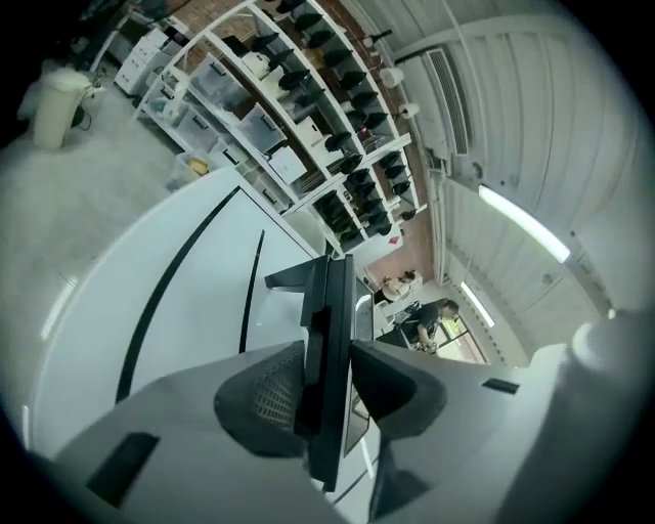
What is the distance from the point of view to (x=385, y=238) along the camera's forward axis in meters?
2.501

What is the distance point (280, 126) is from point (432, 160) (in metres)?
2.463

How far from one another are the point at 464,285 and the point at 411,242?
178.6 cm

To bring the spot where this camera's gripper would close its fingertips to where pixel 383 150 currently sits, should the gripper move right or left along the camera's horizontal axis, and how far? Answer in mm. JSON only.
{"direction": "right", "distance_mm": 621}

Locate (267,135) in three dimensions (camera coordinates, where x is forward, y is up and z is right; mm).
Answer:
(1217, 1283, -600)

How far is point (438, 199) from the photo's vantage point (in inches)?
99.06

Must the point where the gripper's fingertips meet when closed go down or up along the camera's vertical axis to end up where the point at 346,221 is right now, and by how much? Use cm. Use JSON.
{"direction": "up", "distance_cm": 62.6}

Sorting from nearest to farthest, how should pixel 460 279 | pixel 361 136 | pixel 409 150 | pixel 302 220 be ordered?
pixel 302 220 < pixel 361 136 < pixel 409 150 < pixel 460 279

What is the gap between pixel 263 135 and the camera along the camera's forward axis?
3.966ft

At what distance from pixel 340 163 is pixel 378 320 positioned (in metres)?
1.808

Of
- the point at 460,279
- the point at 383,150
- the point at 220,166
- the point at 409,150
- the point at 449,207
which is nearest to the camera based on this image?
the point at 220,166

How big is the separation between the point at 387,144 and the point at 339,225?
1157 mm

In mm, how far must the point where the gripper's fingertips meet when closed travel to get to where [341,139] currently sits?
1737

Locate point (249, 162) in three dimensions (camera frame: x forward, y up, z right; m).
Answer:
(1.454, 1.161, -0.893)

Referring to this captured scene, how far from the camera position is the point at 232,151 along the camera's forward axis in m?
1.250

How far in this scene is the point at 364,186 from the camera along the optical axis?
1.722 meters

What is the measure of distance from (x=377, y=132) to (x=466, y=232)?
9.417 ft

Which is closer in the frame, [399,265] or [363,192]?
[363,192]

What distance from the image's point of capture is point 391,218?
2.149 metres

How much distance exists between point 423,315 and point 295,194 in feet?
7.249

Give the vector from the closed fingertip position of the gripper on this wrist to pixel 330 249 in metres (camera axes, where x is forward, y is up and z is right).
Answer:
(2.658, 0.327, 0.029)

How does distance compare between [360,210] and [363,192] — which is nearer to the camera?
[363,192]

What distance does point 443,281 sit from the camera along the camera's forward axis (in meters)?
4.662

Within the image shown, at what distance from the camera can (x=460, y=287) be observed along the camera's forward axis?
412.7 cm

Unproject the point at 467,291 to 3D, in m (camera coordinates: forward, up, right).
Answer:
(3.148, -0.689, 3.566)

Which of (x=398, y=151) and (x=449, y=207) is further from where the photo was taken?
(x=449, y=207)

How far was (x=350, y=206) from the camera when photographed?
6.742ft
